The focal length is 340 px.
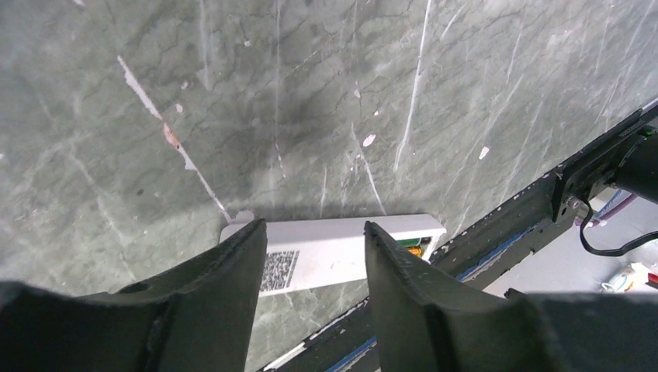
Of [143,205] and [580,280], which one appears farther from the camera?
[580,280]

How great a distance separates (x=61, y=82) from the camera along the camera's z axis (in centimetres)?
10.9

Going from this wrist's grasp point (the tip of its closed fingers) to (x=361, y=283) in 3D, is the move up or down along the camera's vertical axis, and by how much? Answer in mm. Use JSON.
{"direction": "down", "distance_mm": 54}

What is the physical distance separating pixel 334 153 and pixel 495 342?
0.144m

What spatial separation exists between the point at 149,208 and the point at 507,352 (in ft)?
0.477

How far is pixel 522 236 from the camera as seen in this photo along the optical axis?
337 millimetres

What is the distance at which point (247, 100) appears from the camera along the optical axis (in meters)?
0.141

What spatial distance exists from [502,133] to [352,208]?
0.127 meters

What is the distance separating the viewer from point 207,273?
0.086 metres

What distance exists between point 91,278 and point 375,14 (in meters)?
0.173

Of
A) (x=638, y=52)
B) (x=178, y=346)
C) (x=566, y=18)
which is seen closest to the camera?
(x=178, y=346)

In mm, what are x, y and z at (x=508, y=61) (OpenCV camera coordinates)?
(111, -78, 205)

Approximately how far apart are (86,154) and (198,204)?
0.048 metres

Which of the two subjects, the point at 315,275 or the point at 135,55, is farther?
the point at 315,275

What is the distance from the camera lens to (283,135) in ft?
0.515

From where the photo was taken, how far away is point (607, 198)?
15.23 inches

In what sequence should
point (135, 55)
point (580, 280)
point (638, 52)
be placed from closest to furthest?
point (135, 55)
point (638, 52)
point (580, 280)

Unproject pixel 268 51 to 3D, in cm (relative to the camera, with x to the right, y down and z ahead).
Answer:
(-2.4, -5.5, 13.5)

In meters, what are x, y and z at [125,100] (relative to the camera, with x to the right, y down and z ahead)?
(-0.073, -0.032, 0.120)

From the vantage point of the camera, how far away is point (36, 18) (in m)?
0.099

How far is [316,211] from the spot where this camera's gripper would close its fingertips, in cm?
4.3

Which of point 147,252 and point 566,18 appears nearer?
point 147,252

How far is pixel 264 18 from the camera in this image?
0.128m

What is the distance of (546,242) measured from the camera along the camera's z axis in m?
0.381

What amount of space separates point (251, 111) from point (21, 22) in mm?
75

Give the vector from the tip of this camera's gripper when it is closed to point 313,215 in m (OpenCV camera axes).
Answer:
(-0.002, -0.002, 0.043)

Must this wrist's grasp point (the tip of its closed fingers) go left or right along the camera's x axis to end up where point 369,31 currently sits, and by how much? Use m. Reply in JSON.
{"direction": "right", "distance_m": 0.025}
